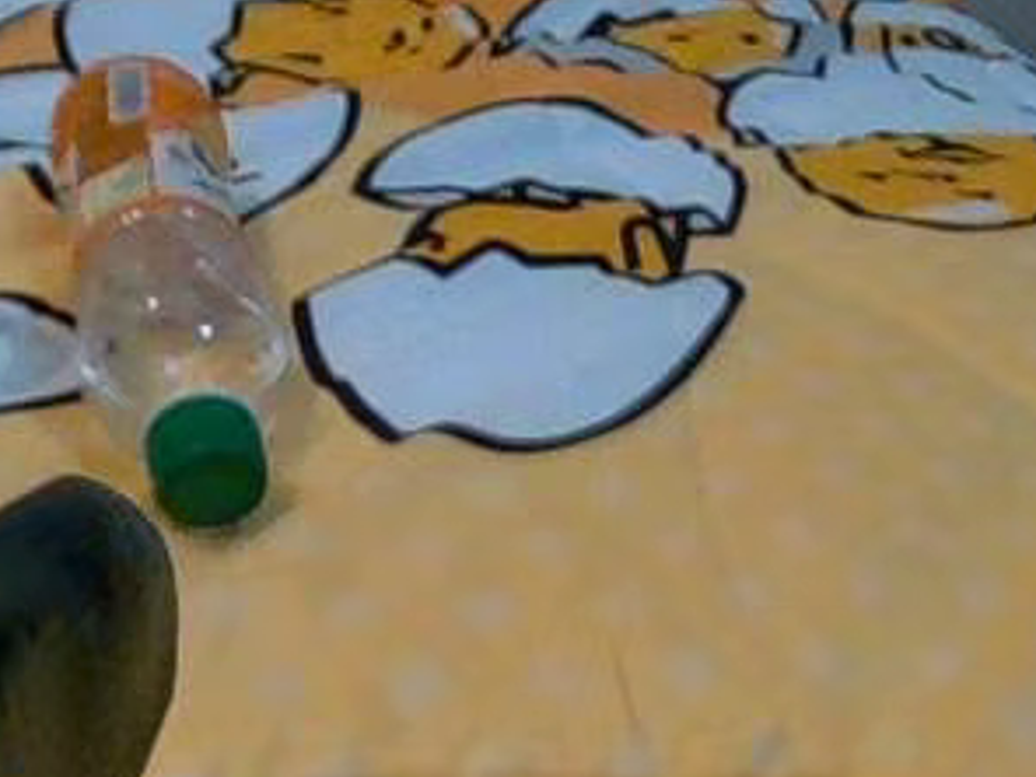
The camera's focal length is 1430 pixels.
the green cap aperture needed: 0.025 meters
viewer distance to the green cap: 0.314 meters
